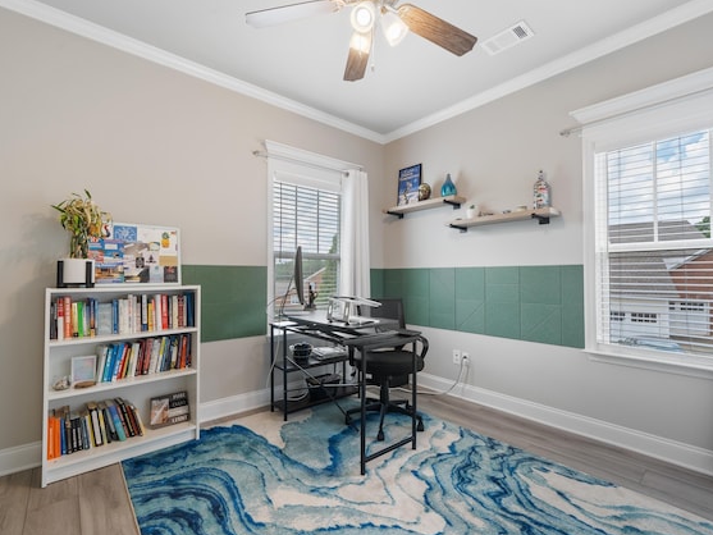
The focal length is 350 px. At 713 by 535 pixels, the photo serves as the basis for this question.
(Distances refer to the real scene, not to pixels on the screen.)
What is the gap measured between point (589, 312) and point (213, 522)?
2649 mm

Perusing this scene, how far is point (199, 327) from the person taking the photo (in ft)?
8.05

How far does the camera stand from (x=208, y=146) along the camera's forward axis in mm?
2830

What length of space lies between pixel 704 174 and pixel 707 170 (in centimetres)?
2

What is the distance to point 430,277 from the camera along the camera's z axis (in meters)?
3.57

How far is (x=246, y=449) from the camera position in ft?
7.58

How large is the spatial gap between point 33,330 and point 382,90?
3062 millimetres

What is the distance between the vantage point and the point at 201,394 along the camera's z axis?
9.03 feet

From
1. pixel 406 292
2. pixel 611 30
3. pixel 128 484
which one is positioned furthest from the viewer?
pixel 406 292

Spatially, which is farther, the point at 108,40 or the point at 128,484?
the point at 108,40

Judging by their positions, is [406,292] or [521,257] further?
[406,292]

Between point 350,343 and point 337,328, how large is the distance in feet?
0.86

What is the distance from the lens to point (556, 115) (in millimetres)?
2695

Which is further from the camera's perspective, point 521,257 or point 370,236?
point 370,236

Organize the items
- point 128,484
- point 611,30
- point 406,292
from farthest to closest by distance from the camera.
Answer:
point 406,292, point 611,30, point 128,484

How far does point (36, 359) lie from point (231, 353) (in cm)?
119

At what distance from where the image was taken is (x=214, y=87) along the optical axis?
2.88 m

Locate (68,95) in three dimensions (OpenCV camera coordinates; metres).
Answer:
(-1.85, -1.10, 2.28)

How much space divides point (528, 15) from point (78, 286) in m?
3.19

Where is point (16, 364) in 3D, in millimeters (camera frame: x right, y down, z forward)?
(-2005, 570, 2089)

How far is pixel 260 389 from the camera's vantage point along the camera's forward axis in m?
3.05

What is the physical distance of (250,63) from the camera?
2.72 meters

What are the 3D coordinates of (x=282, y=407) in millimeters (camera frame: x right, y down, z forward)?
(-616, 1168, 2927)
